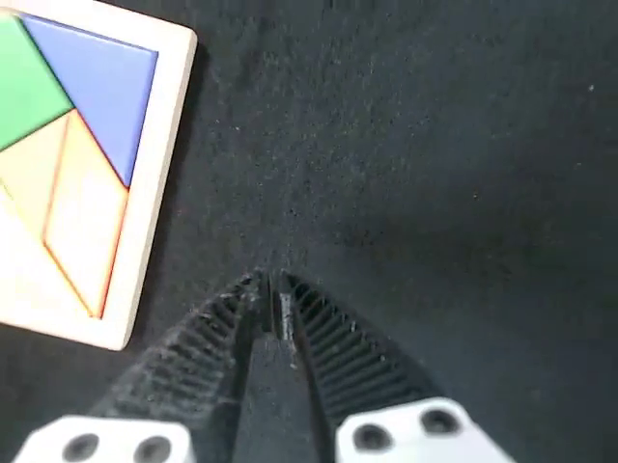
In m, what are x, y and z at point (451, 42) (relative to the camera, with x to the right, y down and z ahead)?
(0.055, -0.067, 0.163)

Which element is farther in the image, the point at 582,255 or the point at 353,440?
the point at 582,255

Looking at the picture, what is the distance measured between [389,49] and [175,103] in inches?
3.16

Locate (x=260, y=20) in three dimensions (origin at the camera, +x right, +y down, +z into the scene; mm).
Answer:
(-16, -74, 160)

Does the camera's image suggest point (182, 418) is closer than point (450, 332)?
Yes

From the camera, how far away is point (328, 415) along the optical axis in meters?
0.083

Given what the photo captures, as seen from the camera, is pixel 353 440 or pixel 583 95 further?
pixel 583 95

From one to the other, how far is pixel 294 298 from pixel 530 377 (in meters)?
0.121

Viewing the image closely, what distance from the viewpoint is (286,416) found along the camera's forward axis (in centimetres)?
17.9

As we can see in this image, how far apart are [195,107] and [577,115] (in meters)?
0.144

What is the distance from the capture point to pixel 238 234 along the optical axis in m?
0.170

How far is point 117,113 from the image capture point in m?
0.152

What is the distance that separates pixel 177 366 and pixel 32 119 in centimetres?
11.4

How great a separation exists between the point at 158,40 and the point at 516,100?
0.131 meters

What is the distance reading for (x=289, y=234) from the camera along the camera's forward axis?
170 millimetres

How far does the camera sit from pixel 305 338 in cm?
10.4

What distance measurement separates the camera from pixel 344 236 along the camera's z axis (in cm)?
17.1

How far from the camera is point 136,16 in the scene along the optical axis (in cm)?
15.0

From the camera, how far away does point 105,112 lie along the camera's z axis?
0.151m

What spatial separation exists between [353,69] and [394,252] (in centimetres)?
7.1

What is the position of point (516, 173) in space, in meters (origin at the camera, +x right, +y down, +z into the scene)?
(0.082, -0.020, 0.169)
